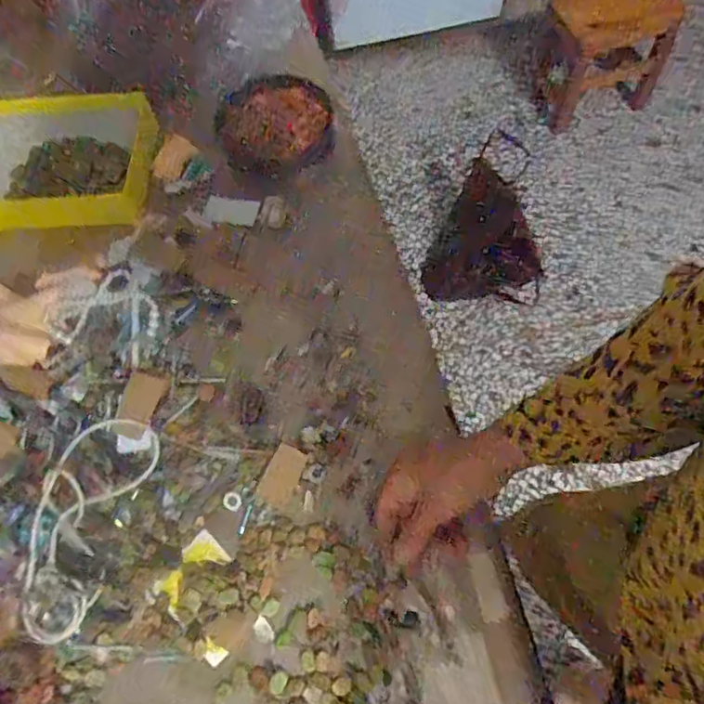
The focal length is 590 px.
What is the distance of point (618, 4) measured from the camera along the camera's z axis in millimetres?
1545

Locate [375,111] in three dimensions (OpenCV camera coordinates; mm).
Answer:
(67, -677, 1653)

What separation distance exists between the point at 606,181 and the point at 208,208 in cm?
127.6

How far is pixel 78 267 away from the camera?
0.62 meters

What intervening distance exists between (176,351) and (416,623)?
328mm

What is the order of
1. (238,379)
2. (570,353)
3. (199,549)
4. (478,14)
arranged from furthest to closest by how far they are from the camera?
(478,14) → (570,353) → (238,379) → (199,549)

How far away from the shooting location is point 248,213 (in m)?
0.66

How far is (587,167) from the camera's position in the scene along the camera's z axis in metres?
1.59

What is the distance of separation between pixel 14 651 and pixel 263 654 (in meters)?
0.20

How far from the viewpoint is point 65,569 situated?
46.0 cm

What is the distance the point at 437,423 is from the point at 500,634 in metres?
0.18

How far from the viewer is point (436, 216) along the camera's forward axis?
153.5 cm

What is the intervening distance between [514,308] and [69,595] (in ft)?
3.81

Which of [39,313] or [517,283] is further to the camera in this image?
[517,283]

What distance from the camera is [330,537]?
498 mm

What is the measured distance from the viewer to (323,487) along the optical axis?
516 millimetres

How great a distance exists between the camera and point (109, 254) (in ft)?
2.02

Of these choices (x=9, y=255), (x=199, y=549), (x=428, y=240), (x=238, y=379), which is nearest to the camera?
(x=199, y=549)

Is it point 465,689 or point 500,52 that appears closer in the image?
point 465,689

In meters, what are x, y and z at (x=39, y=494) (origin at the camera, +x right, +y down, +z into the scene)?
(-0.261, 0.119, 0.491)

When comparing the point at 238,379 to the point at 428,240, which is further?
the point at 428,240

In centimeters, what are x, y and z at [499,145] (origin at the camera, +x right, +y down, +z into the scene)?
(40.7, -57.1, 162.1)

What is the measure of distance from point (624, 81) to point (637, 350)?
1644mm
